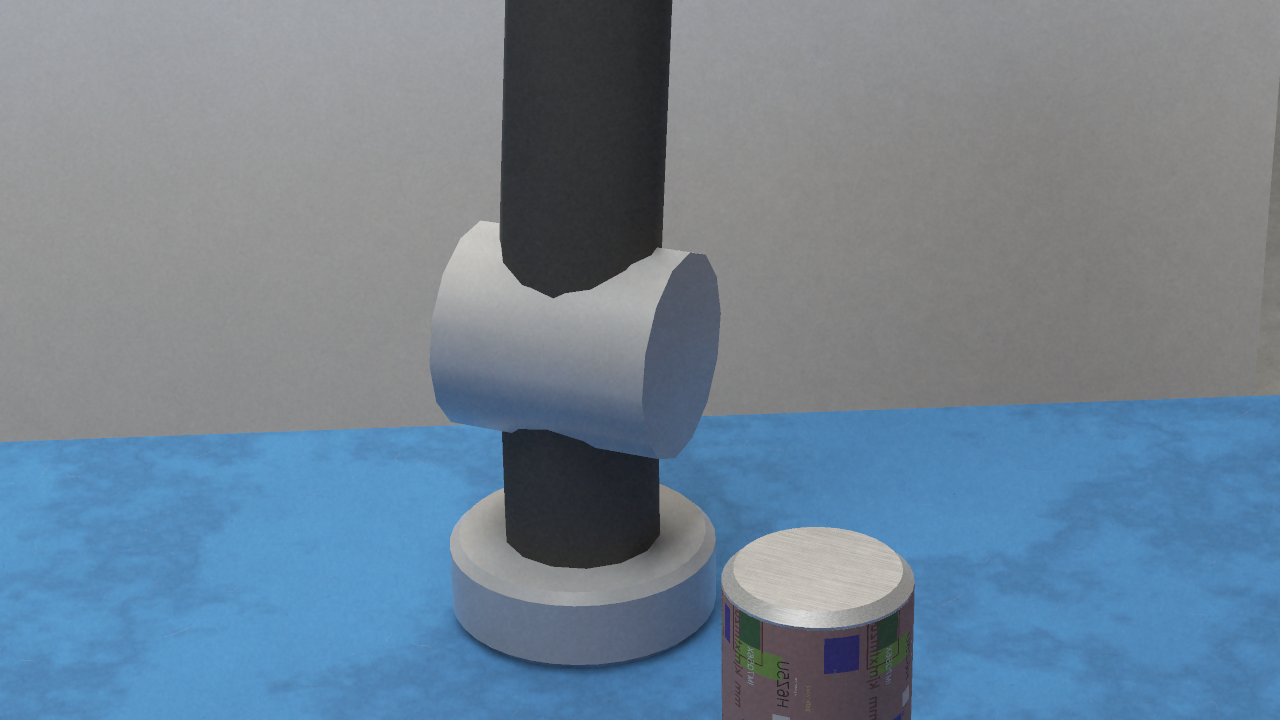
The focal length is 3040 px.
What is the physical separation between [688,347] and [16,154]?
0.580 meters

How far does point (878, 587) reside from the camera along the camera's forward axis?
3.367 feet

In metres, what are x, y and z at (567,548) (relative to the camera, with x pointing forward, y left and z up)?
(1.213, 0.029, -0.075)

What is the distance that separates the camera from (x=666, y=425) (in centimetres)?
118.6

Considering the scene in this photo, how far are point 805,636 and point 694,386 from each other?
21.6cm

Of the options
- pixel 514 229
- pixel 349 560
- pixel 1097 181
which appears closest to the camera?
pixel 514 229

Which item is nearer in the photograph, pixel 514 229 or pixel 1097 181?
pixel 514 229

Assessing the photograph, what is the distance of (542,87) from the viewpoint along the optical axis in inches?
45.15

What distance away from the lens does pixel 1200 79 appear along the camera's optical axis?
65.27 inches

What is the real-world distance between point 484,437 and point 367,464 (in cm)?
5.7

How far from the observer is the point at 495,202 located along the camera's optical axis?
5.473ft

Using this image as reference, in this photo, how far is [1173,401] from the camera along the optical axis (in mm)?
1419

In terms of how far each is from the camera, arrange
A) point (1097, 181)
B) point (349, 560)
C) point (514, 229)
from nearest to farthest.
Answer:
point (514, 229) → point (349, 560) → point (1097, 181)

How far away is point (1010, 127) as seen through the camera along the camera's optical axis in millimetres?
1665

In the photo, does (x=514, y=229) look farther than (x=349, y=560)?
No

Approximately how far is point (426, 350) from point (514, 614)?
0.514 metres

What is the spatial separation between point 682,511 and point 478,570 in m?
0.094

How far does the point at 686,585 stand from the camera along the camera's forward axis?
1216mm

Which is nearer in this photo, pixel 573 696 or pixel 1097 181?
pixel 573 696

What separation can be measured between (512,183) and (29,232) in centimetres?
56.8

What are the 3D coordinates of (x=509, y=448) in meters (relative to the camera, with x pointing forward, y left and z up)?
(1.212, 0.052, -0.035)

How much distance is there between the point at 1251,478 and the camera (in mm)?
1349

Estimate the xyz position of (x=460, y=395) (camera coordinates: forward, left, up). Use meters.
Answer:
(1.192, 0.070, -0.014)
